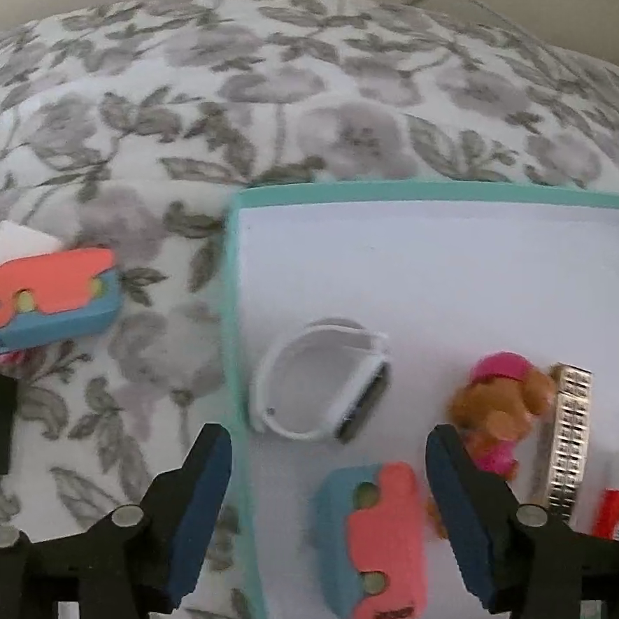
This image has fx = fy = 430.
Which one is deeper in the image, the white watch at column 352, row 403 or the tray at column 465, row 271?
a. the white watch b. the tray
b
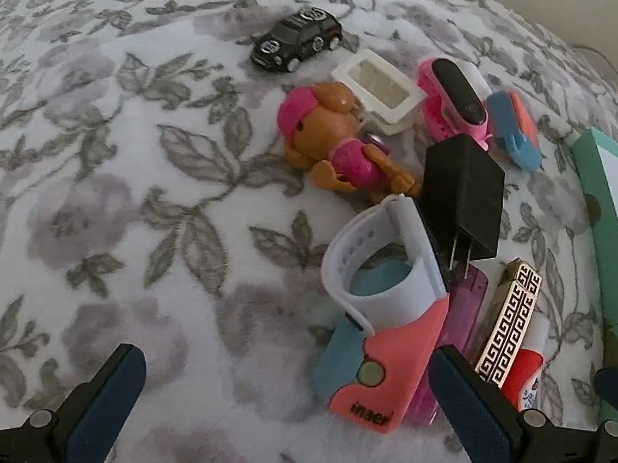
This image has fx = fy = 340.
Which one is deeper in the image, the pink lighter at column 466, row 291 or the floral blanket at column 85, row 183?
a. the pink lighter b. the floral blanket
b
